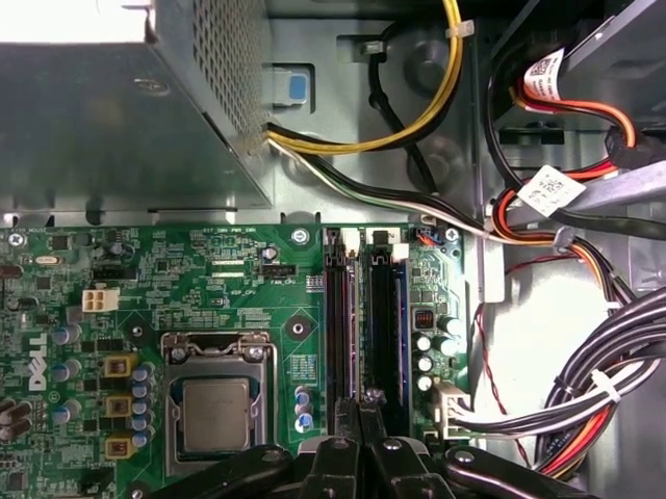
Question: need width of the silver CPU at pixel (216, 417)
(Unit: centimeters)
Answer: 3.1

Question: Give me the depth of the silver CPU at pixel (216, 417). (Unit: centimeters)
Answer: 18.6

